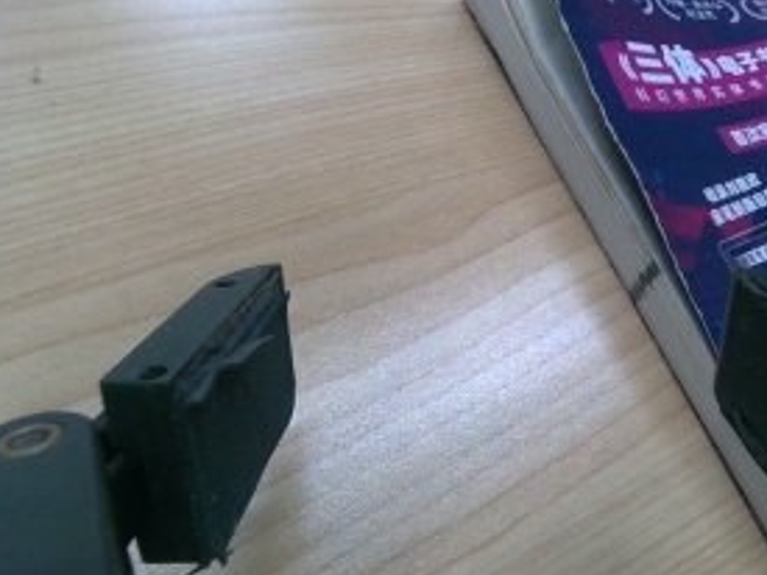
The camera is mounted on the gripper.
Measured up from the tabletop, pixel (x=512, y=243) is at 0 cm.
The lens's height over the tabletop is 12 cm.
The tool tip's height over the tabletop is 4 cm.
